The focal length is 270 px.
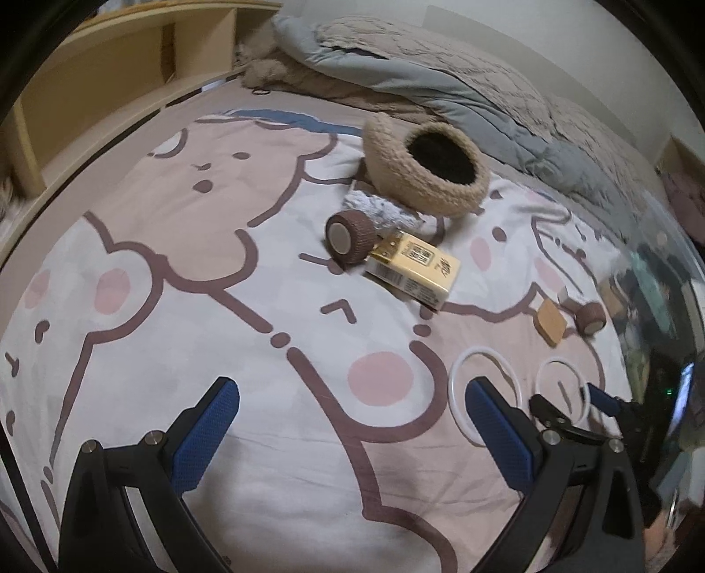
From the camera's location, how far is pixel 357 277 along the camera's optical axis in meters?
0.238

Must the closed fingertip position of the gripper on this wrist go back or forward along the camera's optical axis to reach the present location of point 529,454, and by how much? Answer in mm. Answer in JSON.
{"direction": "back", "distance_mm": 74}

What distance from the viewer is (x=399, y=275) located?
219 mm

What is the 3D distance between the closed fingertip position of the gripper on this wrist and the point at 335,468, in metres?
0.066

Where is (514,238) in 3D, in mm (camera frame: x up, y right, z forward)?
(84, 216, 300)

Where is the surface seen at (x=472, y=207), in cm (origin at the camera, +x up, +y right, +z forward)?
(9.8, 12.7, 24.9)

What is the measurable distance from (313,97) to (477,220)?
54.3cm

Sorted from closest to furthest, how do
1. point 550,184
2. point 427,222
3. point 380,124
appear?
point 380,124 → point 427,222 → point 550,184

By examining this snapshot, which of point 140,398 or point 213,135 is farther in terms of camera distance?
point 213,135

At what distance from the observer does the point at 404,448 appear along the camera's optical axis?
0.506 ft

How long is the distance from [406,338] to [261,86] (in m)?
0.721

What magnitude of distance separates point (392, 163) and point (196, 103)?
0.544m

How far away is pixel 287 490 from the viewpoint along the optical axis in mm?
128

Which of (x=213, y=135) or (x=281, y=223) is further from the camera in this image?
(x=213, y=135)

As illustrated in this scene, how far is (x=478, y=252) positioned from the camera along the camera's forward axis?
279mm

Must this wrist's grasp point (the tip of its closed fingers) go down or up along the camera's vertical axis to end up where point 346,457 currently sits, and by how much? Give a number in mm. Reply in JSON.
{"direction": "down", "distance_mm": 60}

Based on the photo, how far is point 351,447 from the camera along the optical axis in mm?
151

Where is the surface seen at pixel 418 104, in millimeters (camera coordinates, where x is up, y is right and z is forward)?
(485, 168, 518)

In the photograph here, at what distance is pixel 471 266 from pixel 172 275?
28.7 centimetres

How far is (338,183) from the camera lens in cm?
31.2

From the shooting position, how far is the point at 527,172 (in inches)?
21.08

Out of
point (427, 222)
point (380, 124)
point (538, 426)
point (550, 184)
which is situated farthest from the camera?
point (550, 184)

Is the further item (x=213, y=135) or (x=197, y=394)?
(x=213, y=135)

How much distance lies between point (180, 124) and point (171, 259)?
375mm

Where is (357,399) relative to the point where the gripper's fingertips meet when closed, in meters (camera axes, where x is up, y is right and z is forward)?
(-0.030, 0.005, 0.041)

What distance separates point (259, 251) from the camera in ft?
0.763

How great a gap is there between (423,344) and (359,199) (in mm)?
150
